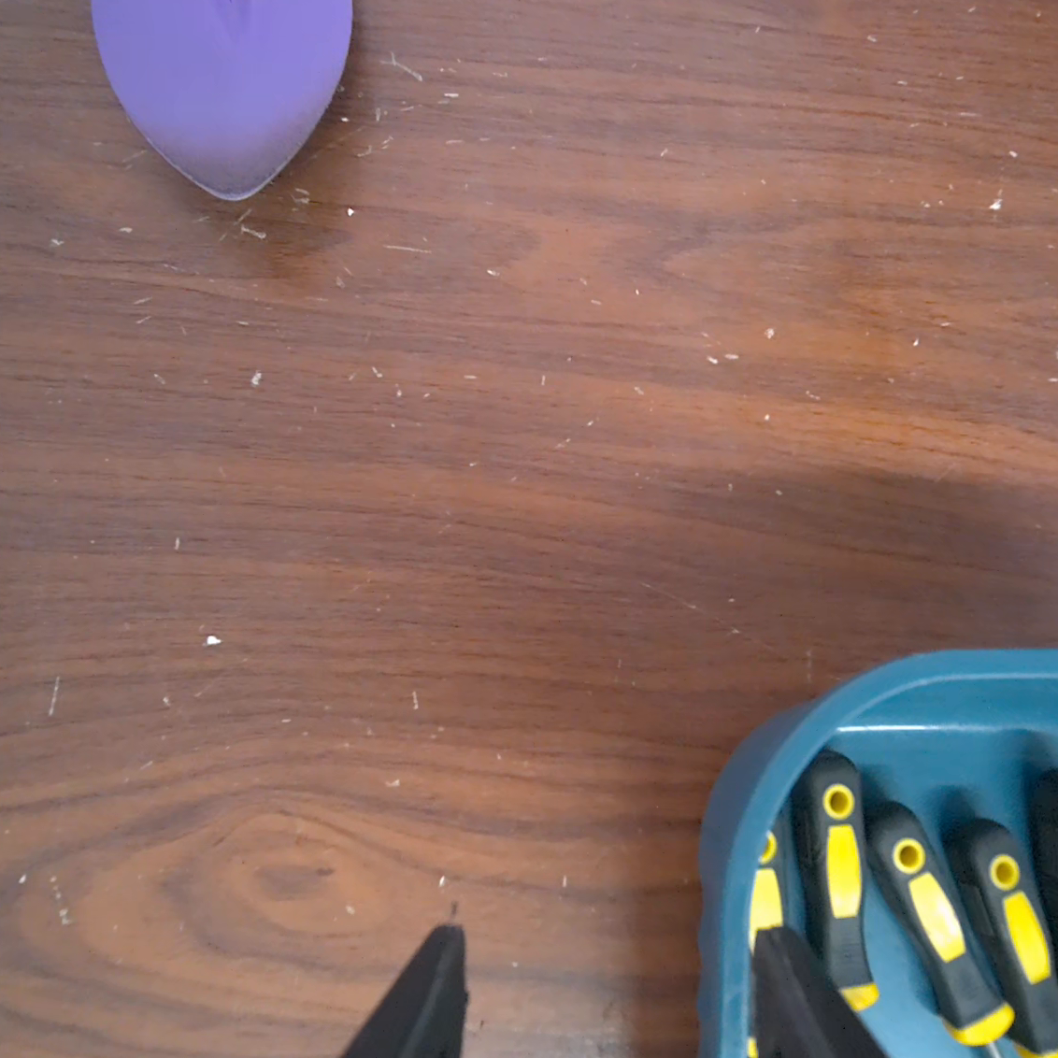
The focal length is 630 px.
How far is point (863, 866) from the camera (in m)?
0.167
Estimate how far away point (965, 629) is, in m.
0.195
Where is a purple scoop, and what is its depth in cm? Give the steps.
Pixel: (222, 81)
Edge pixels: (111, 87), (335, 87)
Apparent size = 335 - 111 = 224 px
Actual size: about 6.1 cm
Depth = focal length * actual size / apparent size = 630 * 6.1 / 224 = 17.2 cm
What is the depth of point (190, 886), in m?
0.165
